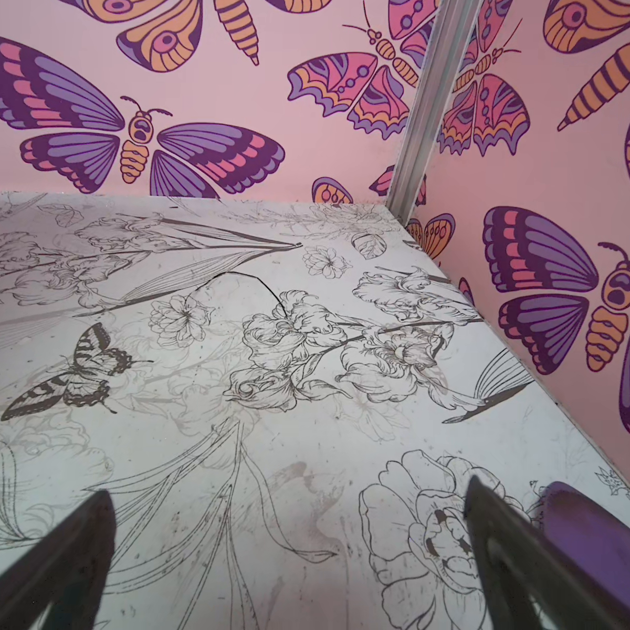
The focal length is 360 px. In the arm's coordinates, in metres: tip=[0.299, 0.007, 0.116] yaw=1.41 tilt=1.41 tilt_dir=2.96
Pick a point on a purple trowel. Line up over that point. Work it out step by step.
Purple trowel: at (602, 550)
Spot straight below the gripper: below the picture
Error right in the picture: about 0.178 m
Error up in the picture: about 0.032 m
Picture right, in the arm's axes = (cos(yaw), sin(yaw)) = (cos(1.41), sin(1.41)) = (0.160, 0.987)
Picture up, in the arm's axes = (-sin(yaw), cos(yaw)) = (-0.987, 0.160)
Move = error right * picture right + error up * picture up = 0.178 * (0.160, 0.987) + 0.032 * (-0.987, 0.160) = (-0.003, 0.181) m
Goal = tip + move = (0.299, 0.007) + (-0.003, 0.181) = (0.296, 0.188) m
Distance to move = sqrt((-0.003)^2 + 0.181^2) = 0.181 m
Lined up before moving (within 0.02 m)? 0.181 >= 0.02, so no
